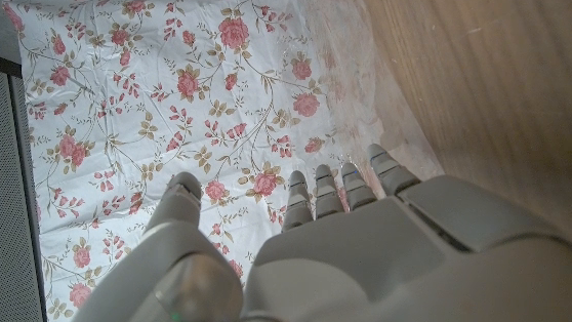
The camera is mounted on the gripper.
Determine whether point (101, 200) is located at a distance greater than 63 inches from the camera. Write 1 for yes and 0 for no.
0
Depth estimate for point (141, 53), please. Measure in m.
Approximately 0.657 metres.
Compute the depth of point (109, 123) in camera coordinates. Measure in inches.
Approximately 25.8 inches.
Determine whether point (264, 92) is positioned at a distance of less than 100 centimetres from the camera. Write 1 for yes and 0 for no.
1
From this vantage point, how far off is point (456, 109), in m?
Approximately 0.126 metres.
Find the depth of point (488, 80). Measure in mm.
Approximately 101 millimetres.
